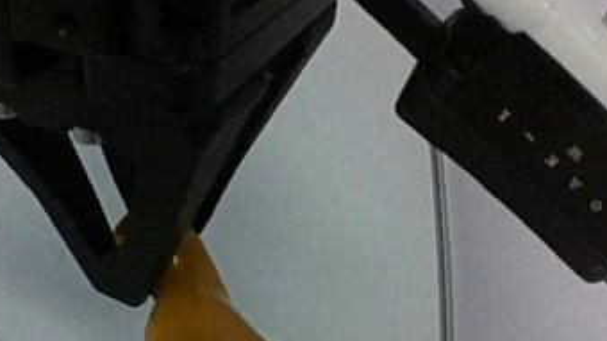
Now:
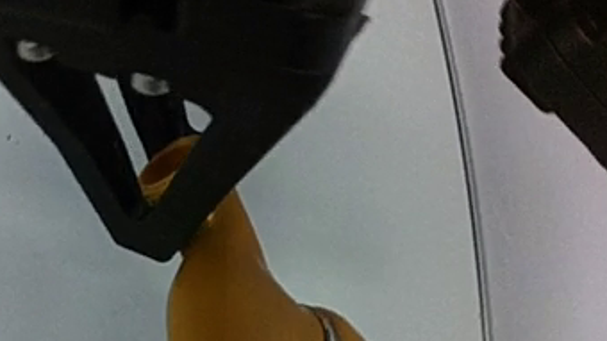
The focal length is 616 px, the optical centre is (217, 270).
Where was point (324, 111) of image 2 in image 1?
[304, 250]
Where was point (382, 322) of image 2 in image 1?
out of view
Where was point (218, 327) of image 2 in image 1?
moved
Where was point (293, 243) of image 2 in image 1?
out of view
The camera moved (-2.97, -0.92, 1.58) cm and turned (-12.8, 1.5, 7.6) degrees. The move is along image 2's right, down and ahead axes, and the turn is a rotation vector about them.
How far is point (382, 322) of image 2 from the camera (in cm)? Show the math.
Same point in image 1: out of view, so can't triangulate
Depth ~ 39.7 cm
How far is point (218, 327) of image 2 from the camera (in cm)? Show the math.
Same point in image 1: it moved, so can't triangulate
Depth ~ 11.9 cm
